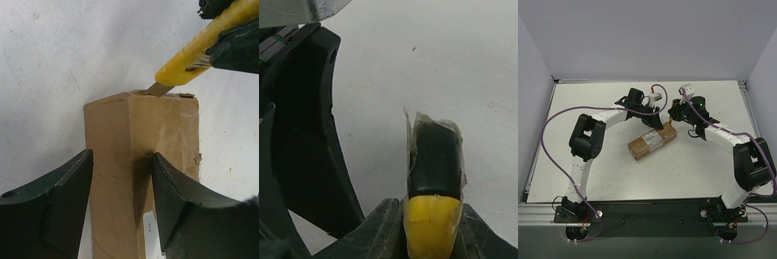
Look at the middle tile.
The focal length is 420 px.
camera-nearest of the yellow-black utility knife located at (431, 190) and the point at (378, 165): yellow-black utility knife located at (431, 190)
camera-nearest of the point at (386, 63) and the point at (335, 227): point at (335, 227)
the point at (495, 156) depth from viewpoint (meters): 0.288
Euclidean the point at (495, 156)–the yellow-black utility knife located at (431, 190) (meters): 0.194
